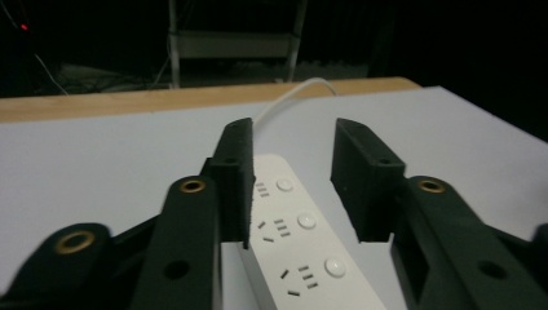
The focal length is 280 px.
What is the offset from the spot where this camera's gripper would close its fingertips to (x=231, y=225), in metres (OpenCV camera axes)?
(-0.023, 0.019, -0.026)

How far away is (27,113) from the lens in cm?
37.2

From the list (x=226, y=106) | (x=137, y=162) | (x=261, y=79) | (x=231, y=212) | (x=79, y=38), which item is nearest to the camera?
(x=231, y=212)

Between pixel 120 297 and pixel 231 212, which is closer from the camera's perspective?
pixel 120 297

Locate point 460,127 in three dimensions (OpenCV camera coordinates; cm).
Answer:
(32.7, -4.9, 48.9)

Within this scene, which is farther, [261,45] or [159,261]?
[261,45]

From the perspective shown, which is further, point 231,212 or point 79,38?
point 79,38

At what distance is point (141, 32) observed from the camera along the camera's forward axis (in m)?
1.717

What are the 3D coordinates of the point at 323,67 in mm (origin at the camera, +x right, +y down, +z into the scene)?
(474, -838, 2684)

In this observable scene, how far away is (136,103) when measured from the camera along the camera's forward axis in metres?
0.429

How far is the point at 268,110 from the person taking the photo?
403 millimetres

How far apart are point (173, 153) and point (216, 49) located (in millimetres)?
1660

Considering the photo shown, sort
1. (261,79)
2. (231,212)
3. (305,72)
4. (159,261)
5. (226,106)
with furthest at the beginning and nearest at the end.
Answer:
(305,72), (261,79), (226,106), (231,212), (159,261)

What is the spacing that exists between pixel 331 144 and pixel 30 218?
1.070ft

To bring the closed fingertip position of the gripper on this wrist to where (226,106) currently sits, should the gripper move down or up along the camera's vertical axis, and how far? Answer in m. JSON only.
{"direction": "up", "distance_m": 0.076}

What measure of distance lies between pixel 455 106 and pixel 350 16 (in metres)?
2.231

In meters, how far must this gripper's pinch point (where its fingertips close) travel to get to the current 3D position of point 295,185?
0.153

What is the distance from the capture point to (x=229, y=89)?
0.511 meters

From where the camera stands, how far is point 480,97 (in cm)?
108.2

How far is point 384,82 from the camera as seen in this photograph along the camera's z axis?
26.10 inches

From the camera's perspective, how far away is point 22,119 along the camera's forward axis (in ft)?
1.177

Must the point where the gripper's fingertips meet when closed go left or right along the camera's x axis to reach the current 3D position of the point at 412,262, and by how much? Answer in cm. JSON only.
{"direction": "right", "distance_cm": 2.7}

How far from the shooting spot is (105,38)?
5.533 ft

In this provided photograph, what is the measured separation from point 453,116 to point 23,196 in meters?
0.628

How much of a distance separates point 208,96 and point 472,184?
41.1cm

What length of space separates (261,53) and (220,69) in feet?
1.389

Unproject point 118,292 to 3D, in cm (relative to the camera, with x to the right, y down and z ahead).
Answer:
(-3.4, 3.0, 6.0)
